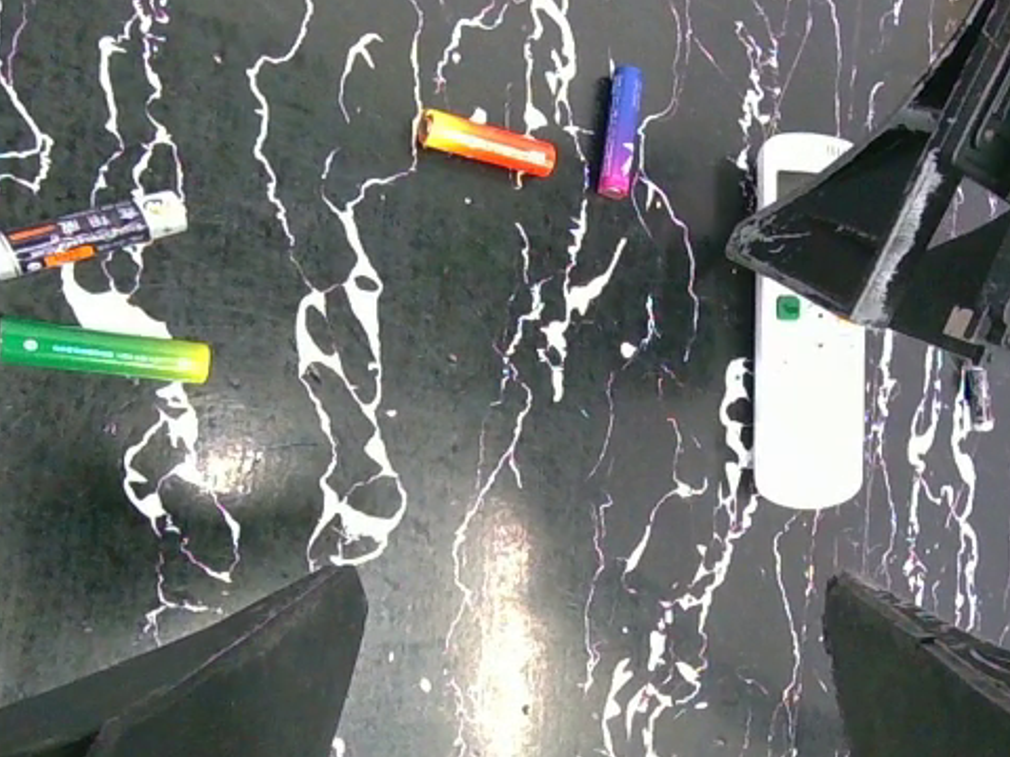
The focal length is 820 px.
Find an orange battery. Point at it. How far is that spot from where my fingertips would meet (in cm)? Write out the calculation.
Where the fingertips would meet: pixel (588, 585), depth ≈ 14.9 cm
Orange battery: pixel (485, 144), depth ≈ 24.6 cm
Ahead = object depth - fingertip depth = 24.6 - 14.9 = 9.7 cm
Right of the fingertips ≈ -3.2 cm
Down from the fingertips ≈ -12.0 cm
Total distance = √(ahead² + right² + down²) = √(9.7² + (-3.2)² + (-12.0)²) = 15.8 cm
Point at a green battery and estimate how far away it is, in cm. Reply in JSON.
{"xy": [102, 352], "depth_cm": 18.9}
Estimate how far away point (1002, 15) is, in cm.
22.2
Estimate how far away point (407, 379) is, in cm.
24.4
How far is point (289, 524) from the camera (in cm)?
22.5
